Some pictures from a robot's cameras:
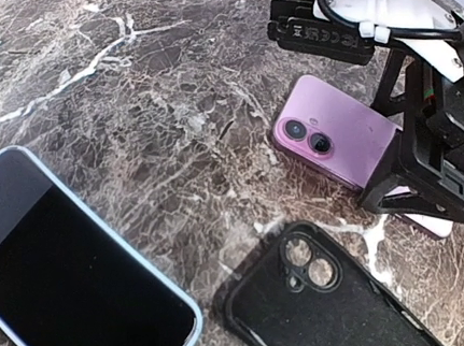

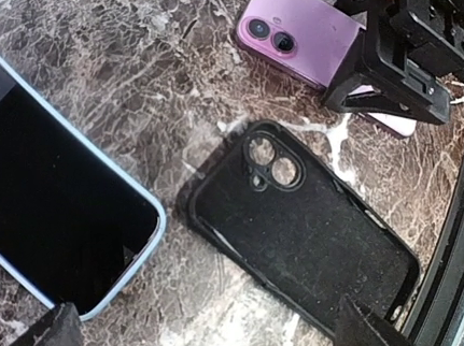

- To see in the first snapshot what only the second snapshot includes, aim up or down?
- Down.
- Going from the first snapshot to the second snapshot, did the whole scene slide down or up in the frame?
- Up.
